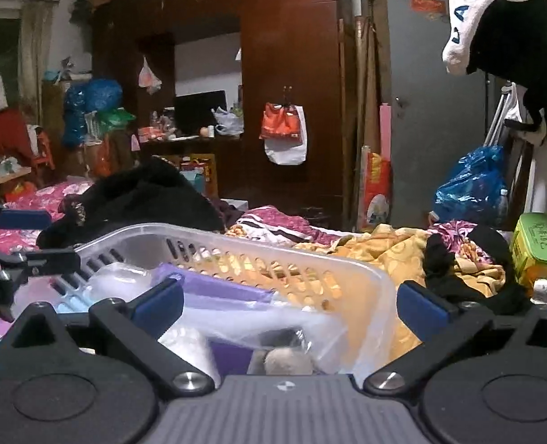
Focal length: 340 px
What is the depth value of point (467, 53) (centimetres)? ~83.5 cm
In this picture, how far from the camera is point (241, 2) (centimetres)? ~220.9 cm
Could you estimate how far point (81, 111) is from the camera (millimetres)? ~2758 mm
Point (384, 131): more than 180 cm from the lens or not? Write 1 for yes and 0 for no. 1
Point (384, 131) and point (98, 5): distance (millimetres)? ~3266 mm
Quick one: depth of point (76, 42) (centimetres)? ~301.6 cm
